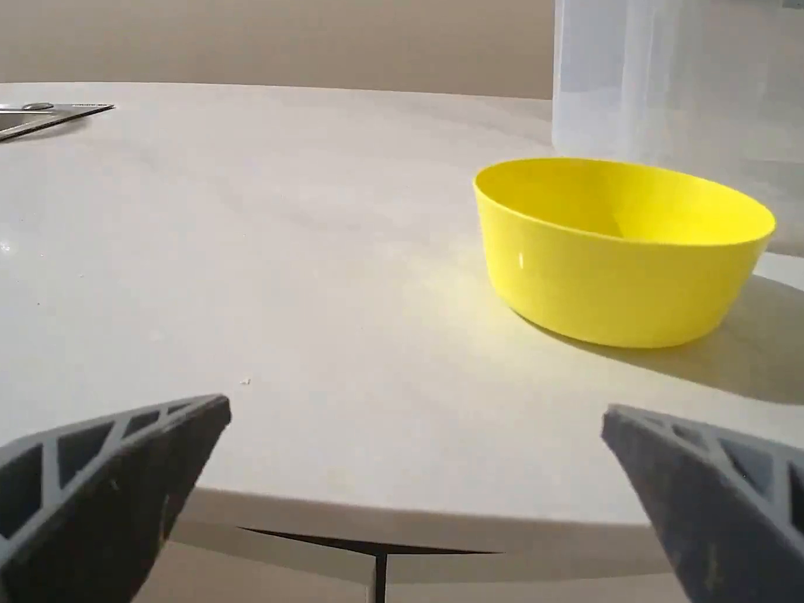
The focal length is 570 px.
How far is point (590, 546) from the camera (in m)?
0.129
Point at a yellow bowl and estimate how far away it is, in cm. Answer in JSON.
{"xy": [619, 268], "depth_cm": 17.9}
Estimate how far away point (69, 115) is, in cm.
60.0
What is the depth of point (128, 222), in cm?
30.5
